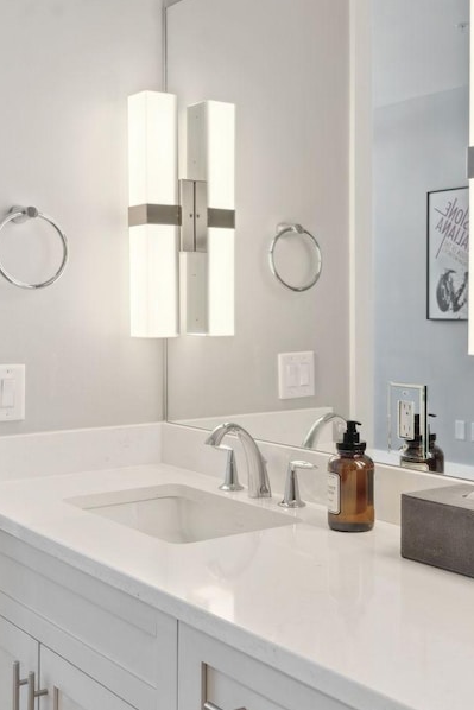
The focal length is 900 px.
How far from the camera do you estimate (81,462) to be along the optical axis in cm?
213

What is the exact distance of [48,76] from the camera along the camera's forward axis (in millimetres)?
2049

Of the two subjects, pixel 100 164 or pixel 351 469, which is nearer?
pixel 351 469

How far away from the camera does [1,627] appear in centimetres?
173

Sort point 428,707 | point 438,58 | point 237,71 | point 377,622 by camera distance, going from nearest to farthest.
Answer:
1. point 428,707
2. point 377,622
3. point 438,58
4. point 237,71

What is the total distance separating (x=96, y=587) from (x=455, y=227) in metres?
0.81

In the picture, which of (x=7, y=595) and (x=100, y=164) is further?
(x=100, y=164)

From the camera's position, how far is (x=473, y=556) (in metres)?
1.25

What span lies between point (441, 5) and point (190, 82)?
81 centimetres

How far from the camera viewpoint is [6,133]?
199 cm

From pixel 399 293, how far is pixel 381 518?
397mm

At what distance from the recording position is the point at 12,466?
202 centimetres

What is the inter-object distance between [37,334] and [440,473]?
0.99 m

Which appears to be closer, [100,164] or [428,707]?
[428,707]

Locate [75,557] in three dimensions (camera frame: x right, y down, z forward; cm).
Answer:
(-25, 32, 144)

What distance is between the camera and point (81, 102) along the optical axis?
2.10m

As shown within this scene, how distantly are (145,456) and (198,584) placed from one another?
100 cm

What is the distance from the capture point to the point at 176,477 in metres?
2.07

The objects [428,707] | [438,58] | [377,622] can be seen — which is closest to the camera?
[428,707]

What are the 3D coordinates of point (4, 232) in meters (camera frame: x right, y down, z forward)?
(-0.51, -0.27, 1.99)

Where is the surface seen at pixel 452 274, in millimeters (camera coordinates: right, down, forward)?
(354, -132, 1473)

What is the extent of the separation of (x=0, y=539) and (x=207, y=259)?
0.78m

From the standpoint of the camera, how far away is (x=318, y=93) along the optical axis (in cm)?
176
